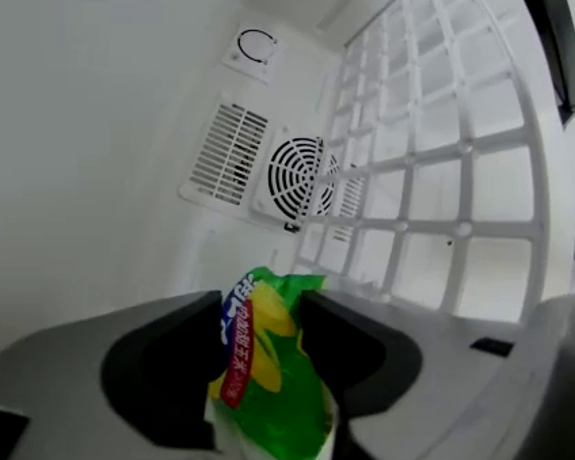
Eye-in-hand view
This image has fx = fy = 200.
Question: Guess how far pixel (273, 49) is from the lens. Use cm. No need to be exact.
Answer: Somewhere near 16 centimeters.

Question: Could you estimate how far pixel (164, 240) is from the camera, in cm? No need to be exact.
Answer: Depth: 15 centimeters.

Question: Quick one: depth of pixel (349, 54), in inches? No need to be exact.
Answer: That's 8 inches.

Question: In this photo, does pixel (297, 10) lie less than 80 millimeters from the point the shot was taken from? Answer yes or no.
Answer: no

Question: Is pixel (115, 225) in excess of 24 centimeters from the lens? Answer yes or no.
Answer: no

